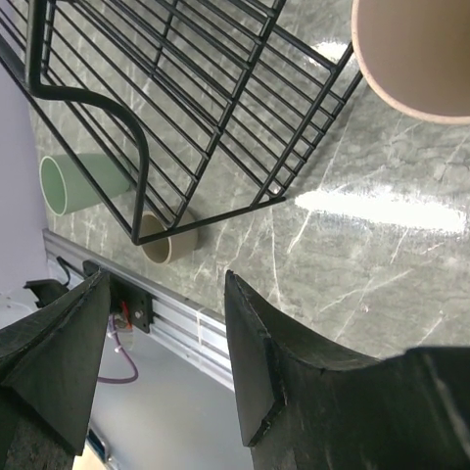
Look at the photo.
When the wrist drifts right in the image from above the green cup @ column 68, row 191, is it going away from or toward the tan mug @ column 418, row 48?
toward
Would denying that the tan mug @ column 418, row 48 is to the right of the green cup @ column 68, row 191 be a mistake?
yes
